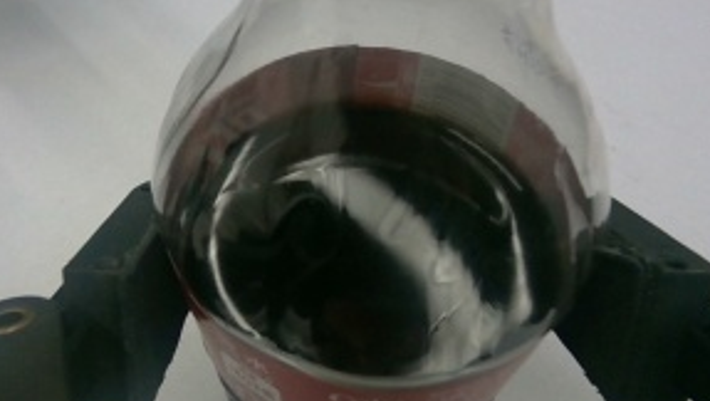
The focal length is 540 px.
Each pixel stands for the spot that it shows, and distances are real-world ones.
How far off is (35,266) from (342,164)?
17.2cm

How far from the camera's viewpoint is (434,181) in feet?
0.214

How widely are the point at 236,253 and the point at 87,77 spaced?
22.1 centimetres

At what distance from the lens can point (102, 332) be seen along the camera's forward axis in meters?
0.070

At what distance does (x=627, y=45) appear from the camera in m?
0.280

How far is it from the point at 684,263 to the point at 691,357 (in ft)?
0.041

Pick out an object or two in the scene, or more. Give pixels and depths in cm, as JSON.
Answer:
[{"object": "red label", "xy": [332, 392], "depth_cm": 7.0}, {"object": "bottle", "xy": [377, 238], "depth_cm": 6.5}]

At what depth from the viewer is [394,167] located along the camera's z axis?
0.212 feet

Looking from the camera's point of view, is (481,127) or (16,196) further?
(16,196)

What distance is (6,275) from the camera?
0.610 ft

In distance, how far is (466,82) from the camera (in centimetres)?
6.3

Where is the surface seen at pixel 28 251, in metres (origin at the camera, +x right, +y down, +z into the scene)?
(-0.122, 0.019, 0.192)

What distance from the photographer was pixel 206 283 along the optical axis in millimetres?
69

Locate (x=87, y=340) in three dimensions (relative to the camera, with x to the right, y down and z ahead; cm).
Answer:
(-3.6, 1.9, 7.0)

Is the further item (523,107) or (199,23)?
(199,23)

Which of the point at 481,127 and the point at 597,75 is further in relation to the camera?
the point at 597,75

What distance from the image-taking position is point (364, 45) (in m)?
0.060

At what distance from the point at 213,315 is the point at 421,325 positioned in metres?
0.027
